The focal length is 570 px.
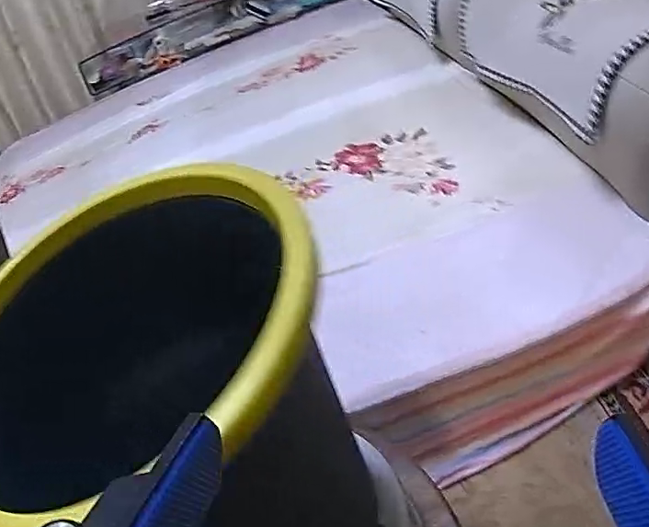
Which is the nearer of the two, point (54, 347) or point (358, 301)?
point (54, 347)

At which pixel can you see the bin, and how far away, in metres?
(119,336), 0.361 metres

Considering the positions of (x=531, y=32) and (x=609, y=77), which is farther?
(x=531, y=32)

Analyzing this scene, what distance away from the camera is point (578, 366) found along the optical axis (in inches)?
30.50

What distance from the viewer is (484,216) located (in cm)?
92.8

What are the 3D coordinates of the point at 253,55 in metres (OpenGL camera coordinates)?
(-0.280, 0.766, -1.996)

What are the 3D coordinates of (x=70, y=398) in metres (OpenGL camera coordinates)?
(-0.170, -0.086, -0.340)

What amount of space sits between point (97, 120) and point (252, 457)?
215.3cm

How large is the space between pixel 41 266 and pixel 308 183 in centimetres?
88.8

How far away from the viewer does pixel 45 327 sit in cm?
32.9

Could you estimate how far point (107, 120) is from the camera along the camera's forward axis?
2.008 meters

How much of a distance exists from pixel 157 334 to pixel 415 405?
46.5 centimetres

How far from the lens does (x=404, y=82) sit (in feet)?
4.683

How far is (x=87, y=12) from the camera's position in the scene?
2.403 m

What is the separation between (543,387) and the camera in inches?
30.56

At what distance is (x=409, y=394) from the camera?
0.732 meters

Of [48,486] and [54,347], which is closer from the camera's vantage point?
[48,486]

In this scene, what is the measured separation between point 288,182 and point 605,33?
709 mm
